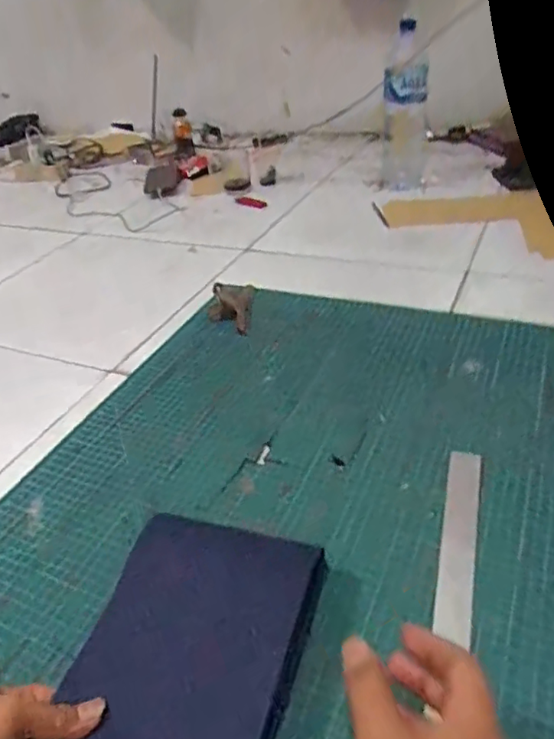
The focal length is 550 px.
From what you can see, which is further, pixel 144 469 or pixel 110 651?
pixel 144 469

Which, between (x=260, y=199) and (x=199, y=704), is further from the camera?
(x=260, y=199)

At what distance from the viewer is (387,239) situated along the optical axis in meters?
1.010

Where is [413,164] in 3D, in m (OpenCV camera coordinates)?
(0.298, -0.447, 1.206)

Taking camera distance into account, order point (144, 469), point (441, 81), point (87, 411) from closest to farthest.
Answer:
point (144, 469)
point (87, 411)
point (441, 81)

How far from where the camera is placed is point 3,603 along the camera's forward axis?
482mm

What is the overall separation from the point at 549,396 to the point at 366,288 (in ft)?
1.249

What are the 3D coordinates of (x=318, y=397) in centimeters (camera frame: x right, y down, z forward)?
(5.0, 3.3, 66.1)

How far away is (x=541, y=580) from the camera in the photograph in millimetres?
445

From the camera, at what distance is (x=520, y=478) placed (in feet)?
1.732

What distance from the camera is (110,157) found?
5.318ft

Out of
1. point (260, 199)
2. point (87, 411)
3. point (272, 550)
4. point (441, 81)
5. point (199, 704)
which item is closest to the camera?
point (199, 704)

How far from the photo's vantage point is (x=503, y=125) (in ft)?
4.065

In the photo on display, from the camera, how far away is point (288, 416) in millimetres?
637

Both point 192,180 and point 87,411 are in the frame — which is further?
point 192,180

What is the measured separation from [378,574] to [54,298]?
982 mm

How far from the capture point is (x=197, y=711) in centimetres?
39.2

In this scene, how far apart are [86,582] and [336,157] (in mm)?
1123

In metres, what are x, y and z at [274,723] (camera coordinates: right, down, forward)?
(-0.002, 0.246, 0.384)

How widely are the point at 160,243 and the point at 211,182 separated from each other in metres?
0.294

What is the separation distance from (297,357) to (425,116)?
72.5 centimetres

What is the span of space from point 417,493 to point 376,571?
3.66 inches

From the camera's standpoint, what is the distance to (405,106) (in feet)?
3.592
